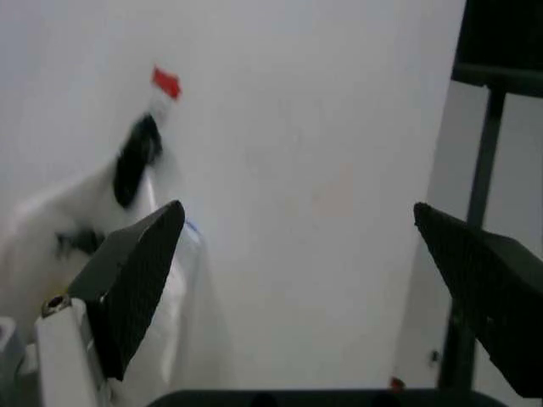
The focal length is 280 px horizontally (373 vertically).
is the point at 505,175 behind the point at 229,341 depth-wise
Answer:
yes
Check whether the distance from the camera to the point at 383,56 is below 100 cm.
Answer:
yes
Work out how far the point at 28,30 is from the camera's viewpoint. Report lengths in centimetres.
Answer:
50.9 cm
